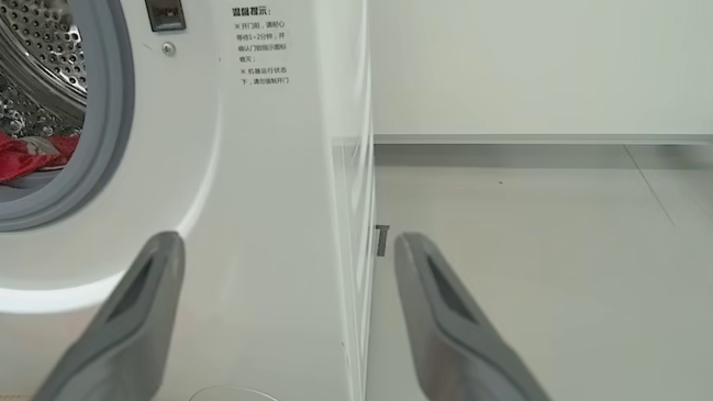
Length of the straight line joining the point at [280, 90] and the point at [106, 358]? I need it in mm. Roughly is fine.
Roughly 240 mm

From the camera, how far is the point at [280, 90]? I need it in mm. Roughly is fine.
Roughly 296 mm

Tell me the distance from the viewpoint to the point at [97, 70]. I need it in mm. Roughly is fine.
Roughly 305 mm

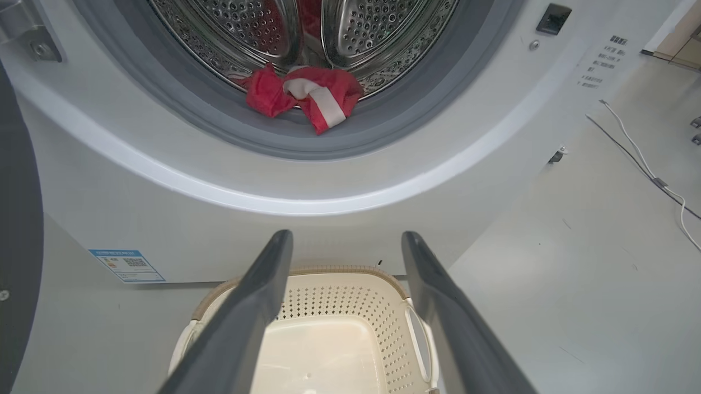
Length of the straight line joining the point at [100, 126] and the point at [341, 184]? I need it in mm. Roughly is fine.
Roughly 226 mm

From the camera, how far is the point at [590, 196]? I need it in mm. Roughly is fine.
Roughly 800 mm

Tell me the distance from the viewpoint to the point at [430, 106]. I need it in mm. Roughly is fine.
Roughly 244 mm

